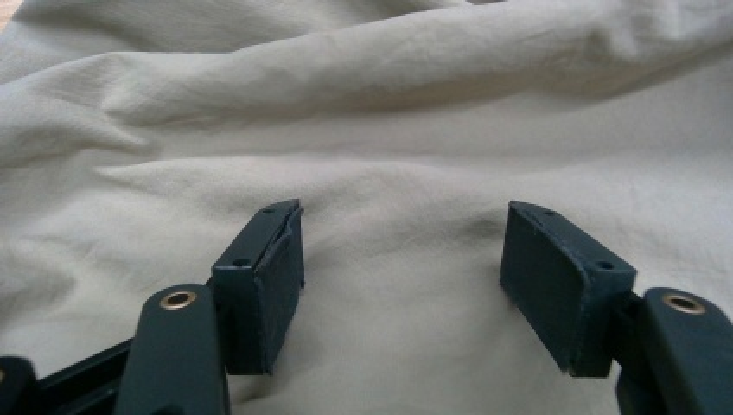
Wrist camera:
The spot at (619, 324) lies at a distance from the cloth seen at (363, 130) of about 101 mm.
In this image, the depth of the spot at (457, 104) is roughly 140 mm.
The spot at (540, 232) and the spot at (114, 101) are 148 mm apart.
The estimated depth of the cloth seen at (363, 130) from the camera is 142 mm.
Between the spot at (114, 101) and the spot at (540, 232), the one that comes first in depth is the spot at (540, 232).
Of the spot at (619, 324) and the spot at (580, 146), the one with the larger depth is the spot at (580, 146).
